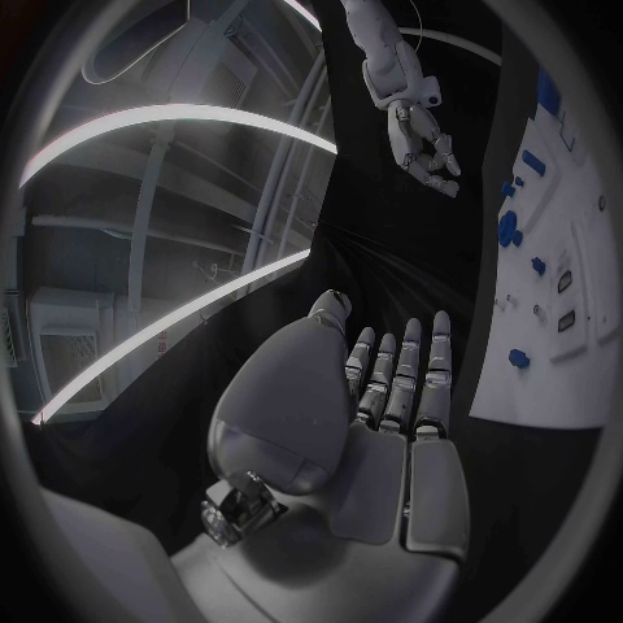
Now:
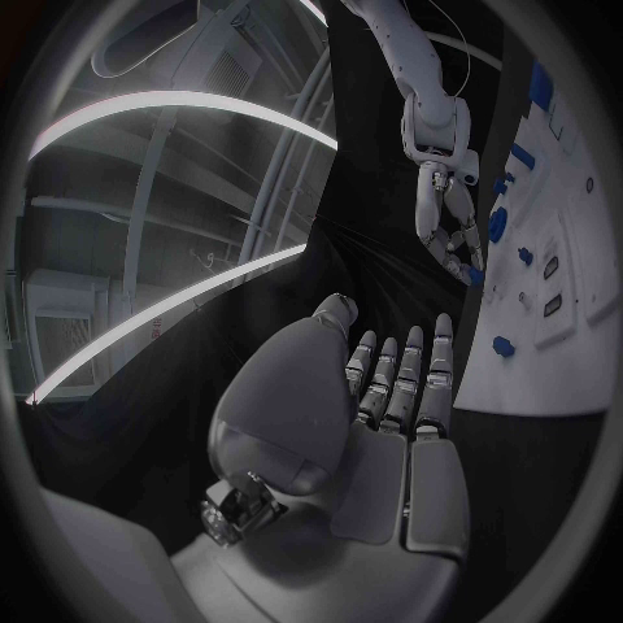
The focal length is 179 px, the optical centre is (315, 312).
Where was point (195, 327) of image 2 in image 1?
[202, 341]
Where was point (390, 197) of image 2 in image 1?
[391, 199]
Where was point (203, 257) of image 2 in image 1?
[206, 269]
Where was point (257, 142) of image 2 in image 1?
[256, 151]
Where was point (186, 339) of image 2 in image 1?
[193, 353]
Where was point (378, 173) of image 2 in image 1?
[379, 175]
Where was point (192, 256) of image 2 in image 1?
[196, 268]
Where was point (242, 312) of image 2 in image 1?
[248, 323]
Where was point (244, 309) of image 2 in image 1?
[250, 320]
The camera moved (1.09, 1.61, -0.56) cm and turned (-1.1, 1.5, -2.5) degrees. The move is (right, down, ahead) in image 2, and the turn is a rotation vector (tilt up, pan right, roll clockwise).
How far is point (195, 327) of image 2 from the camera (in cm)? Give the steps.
Same point in image 1: (202, 341)
Lens distortion: too large to triangulate
Estimated depth: about 79.7 cm
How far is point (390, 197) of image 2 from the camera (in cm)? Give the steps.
Same point in image 1: (391, 199)
Lens distortion: too large to triangulate
Estimated depth: about 119.5 cm
